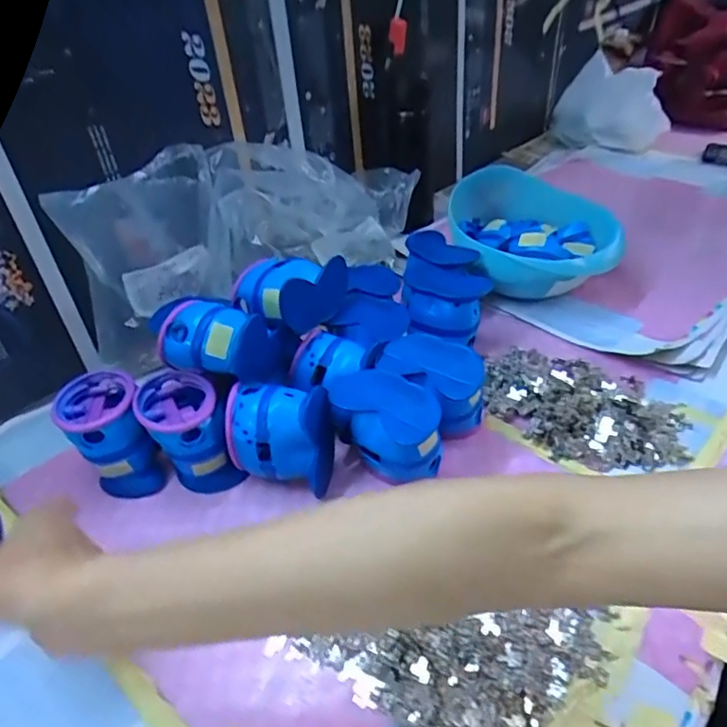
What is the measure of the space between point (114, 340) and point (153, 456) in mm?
183

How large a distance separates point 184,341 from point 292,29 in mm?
405

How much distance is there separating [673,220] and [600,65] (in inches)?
13.08

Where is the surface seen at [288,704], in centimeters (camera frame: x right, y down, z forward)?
(-4.8, 21.8, 37.0)

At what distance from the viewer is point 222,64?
0.611 metres

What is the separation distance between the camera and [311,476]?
0.480 meters

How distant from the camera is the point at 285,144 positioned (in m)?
0.709

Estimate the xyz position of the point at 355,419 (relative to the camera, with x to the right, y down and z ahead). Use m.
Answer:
(-0.006, 0.046, 0.477)

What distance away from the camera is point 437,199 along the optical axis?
98.5 centimetres

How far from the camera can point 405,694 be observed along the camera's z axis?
366mm

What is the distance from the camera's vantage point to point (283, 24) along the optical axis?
2.090 ft

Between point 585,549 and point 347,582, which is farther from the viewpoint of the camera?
point 347,582

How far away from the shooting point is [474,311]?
0.606 metres

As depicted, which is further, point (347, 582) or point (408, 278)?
point (408, 278)

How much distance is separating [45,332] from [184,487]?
23.7cm

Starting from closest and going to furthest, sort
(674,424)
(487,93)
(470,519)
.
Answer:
(470,519)
(674,424)
(487,93)

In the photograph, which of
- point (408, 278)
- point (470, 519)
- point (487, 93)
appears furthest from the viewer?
point (487, 93)

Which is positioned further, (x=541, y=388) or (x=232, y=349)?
(x=541, y=388)

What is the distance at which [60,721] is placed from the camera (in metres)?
0.367

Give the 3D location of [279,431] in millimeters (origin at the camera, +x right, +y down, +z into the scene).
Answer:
(-68, 55, 465)

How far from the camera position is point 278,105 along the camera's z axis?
68.7cm

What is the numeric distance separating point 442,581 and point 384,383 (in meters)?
0.224

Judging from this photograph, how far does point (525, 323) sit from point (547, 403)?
0.504 ft
